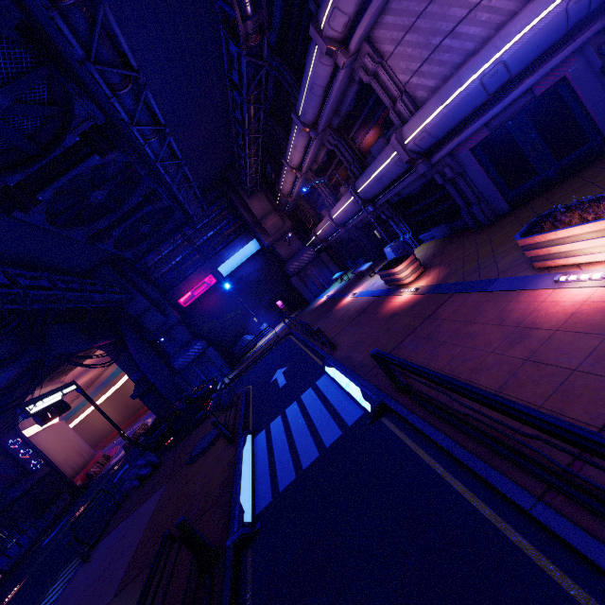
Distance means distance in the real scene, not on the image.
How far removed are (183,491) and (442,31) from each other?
54.3 ft

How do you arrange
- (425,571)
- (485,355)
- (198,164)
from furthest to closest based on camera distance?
(198,164), (485,355), (425,571)

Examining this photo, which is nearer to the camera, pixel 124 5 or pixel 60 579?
pixel 124 5

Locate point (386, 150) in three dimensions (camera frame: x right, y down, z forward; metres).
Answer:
(3.29, -5.97, 11.90)

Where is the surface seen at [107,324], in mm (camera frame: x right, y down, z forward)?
(-16445, 1872, 25484)

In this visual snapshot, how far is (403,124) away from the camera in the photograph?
11125 mm

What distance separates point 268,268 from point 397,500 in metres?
26.6

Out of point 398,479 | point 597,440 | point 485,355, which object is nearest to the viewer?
point 597,440

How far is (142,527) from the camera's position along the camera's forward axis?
1016 centimetres

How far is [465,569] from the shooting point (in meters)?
3.20

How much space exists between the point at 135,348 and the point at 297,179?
18.9 m

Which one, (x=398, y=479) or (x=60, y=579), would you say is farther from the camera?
(x=60, y=579)

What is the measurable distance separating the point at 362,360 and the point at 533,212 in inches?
273

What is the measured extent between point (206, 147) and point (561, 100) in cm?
1759

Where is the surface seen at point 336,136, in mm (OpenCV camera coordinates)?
(1678, -8295, 15125)

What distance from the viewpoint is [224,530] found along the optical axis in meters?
6.57

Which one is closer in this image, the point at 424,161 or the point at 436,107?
the point at 436,107

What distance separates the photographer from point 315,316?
20.1 metres

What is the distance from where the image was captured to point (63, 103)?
944 centimetres

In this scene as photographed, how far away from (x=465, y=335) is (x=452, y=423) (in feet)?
7.89

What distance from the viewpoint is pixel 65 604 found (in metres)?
9.23

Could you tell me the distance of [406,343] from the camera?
26.0 ft

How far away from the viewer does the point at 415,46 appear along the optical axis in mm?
9461
